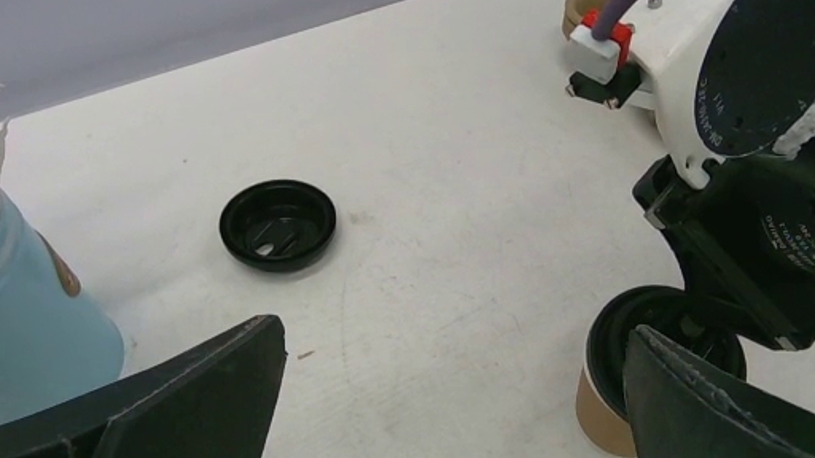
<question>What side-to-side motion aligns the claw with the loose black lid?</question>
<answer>155 millimeters left</answer>
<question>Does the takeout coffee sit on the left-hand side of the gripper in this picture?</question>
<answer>no</answer>
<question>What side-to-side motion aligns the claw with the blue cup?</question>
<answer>244 millimeters left</answer>
